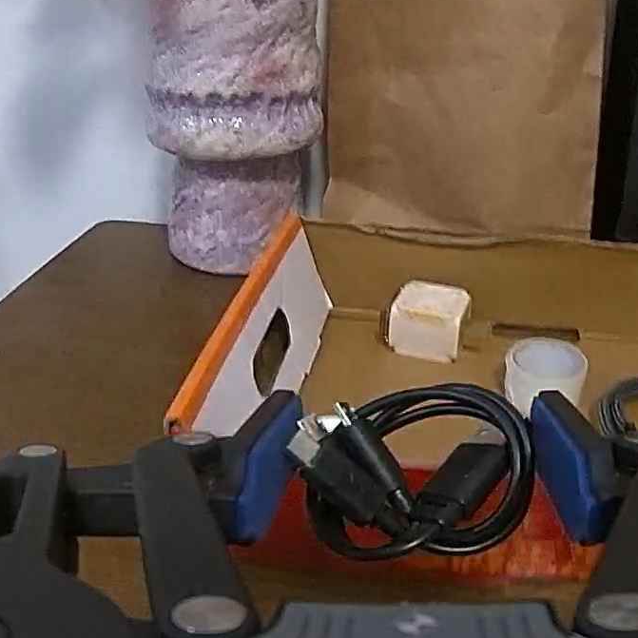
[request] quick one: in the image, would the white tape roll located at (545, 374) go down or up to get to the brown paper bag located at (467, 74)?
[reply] up
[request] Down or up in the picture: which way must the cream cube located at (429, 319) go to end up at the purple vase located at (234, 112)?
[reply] up
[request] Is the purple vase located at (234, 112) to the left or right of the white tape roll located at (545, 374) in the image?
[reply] left
